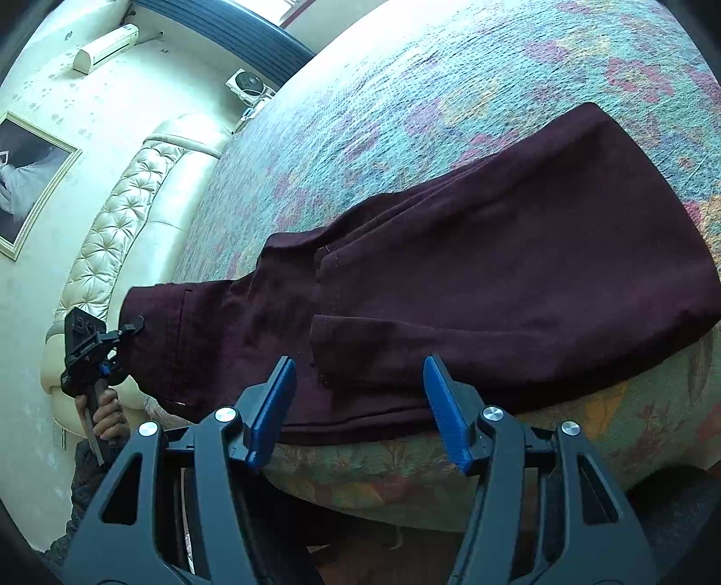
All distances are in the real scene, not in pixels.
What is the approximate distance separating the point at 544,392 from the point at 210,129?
83.19 inches

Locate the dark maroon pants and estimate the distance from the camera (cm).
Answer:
(518, 270), 13.3 cm

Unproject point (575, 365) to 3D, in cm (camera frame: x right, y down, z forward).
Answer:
(9.7, 3.4, 9.2)

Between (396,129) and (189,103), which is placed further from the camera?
(189,103)

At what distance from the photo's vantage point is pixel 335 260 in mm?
220

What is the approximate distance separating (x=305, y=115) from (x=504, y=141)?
578 mm

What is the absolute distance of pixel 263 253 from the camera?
305 mm

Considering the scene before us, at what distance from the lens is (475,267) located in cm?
15.3

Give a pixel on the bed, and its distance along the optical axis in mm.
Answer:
[450,80], 252 mm

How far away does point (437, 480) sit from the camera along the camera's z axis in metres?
0.129

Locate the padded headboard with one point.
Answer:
(117, 233)

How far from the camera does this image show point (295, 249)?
273mm

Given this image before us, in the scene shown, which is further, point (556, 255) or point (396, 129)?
point (396, 129)

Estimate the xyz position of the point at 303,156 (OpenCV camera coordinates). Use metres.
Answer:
(-0.108, -0.247, 0.456)

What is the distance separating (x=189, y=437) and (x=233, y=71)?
336.0cm

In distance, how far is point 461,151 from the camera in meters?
0.207

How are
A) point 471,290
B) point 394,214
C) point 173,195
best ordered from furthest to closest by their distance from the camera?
1. point 173,195
2. point 394,214
3. point 471,290

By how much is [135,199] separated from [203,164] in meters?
0.482

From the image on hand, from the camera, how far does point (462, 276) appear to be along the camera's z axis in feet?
0.514

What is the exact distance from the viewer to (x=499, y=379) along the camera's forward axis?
116mm
